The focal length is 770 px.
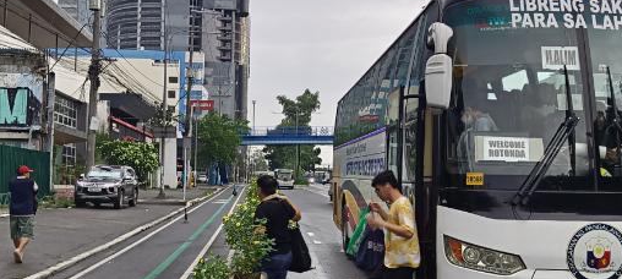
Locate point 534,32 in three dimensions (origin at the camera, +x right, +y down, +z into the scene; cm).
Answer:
(208, -100, 708)

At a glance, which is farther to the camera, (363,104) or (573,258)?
(363,104)

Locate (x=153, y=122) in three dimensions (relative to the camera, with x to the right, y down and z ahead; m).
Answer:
(-15.04, -1.58, 74.49)

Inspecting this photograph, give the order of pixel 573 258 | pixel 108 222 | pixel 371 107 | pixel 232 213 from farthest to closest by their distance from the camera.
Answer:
pixel 108 222, pixel 371 107, pixel 232 213, pixel 573 258

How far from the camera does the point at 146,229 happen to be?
76.7 feet

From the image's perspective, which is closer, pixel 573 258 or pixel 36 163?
pixel 573 258

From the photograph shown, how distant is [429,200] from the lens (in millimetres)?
7367

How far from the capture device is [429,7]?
8.25m

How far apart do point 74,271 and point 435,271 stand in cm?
879

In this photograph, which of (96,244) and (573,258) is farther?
(96,244)

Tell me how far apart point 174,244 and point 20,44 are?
35.4m

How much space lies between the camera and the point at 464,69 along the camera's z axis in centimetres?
704

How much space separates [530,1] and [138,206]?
31060 millimetres

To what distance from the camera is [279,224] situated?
741 cm

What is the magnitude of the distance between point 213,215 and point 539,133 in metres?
24.5

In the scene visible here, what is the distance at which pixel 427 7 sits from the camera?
328 inches

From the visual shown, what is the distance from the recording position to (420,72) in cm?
812

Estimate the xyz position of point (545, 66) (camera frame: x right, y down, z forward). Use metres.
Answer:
(2.14, -0.67, 6.95)

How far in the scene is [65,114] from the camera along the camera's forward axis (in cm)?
4428

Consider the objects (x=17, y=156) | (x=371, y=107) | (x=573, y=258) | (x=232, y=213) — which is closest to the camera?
(x=573, y=258)

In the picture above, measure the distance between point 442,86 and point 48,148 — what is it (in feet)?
104

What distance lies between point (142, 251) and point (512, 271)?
12.1 meters

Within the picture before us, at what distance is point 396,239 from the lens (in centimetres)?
724
